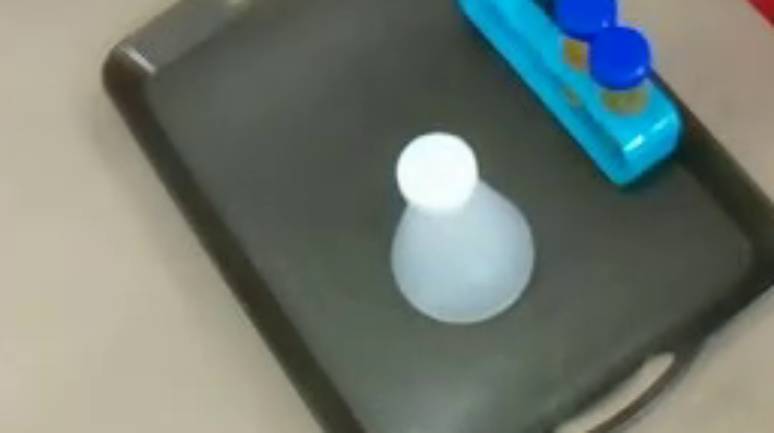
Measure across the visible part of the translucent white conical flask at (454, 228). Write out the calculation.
Real size ≈ 7.1 cm
Endpoints: (399, 228), (528, 228)
Size in pixels = 528 - 399 = 129 px
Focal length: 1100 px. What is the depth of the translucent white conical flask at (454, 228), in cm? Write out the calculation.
Depth = focal length * real size / size in pixels = 1100 * 7.1 / 129 = 60.5 cm
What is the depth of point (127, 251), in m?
0.691
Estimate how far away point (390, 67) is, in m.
0.713
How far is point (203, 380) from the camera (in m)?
0.653
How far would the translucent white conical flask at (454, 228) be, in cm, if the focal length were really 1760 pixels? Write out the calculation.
Depth = focal length * real size / size in pixels = 1760 * 7.1 / 129 = 96.9 cm
